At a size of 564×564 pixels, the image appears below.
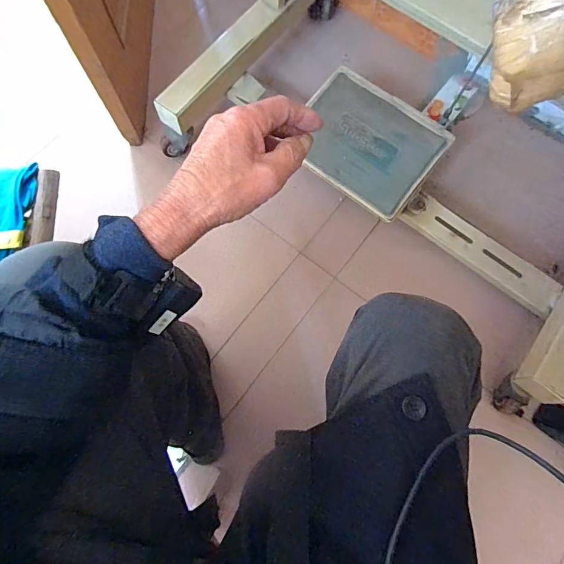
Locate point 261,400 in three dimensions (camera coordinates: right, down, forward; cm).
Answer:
(-3.9, 22.2, 76.5)

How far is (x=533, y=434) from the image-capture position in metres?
0.70

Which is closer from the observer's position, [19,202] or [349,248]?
[19,202]

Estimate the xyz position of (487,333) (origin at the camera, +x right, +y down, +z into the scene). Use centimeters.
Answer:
(38.6, 9.7, 76.9)

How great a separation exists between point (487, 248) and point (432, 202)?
5.24 inches

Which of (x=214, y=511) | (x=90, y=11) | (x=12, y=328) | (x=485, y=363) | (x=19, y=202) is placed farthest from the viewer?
(x=485, y=363)

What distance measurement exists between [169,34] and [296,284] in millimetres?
721

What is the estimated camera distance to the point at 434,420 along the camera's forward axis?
338 mm

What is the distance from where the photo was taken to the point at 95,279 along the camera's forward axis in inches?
10.22

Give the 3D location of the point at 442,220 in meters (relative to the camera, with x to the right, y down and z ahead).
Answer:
(0.309, -0.119, 0.781)

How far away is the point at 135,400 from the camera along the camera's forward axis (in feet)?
1.16

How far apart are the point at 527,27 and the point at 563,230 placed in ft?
2.14

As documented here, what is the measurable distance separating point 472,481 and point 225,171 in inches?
30.21

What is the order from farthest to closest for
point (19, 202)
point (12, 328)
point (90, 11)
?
point (90, 11) → point (19, 202) → point (12, 328)

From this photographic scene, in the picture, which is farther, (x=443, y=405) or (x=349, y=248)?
(x=349, y=248)

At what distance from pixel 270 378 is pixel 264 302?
15.3cm

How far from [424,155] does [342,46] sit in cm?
45.6

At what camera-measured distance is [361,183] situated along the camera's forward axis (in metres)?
0.76

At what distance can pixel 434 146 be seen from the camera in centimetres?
75.2

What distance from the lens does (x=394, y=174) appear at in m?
0.75

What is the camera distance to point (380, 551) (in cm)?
30.0

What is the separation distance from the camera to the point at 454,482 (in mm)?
338

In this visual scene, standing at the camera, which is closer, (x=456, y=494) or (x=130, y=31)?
(x=456, y=494)
